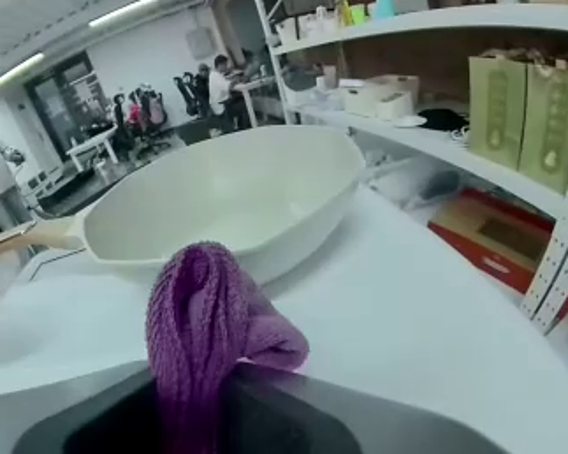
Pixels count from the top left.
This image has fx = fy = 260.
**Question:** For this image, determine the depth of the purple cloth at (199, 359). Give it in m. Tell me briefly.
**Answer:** Measured from the camera, the purple cloth at (199, 359) is 0.079 m away.

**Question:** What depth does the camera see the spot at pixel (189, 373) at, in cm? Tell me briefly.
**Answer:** Along the camera's viewing axis, the spot at pixel (189, 373) is 7.7 cm out.

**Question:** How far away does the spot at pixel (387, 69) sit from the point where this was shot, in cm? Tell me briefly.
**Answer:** Looking through the camera, the spot at pixel (387, 69) is about 178.5 cm away.

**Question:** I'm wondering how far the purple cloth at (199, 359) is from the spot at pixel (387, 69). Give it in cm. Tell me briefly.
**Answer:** Going straight from the spot at pixel (387, 69) to the purple cloth at (199, 359) covers 219.0 cm.

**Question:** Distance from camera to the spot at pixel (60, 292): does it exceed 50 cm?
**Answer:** no

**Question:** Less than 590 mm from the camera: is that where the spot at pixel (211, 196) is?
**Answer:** yes

